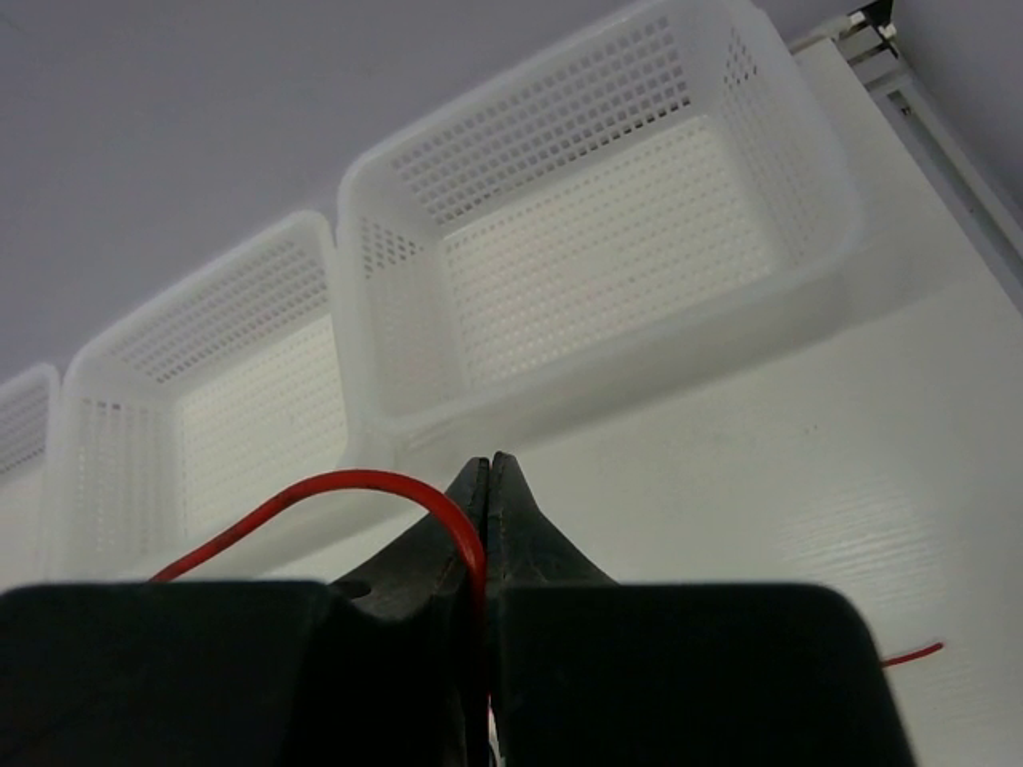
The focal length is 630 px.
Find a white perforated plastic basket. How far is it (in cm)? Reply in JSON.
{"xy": [641, 187], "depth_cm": 53.3}
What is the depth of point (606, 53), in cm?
48.0
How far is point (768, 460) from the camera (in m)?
0.43
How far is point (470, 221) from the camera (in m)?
0.59
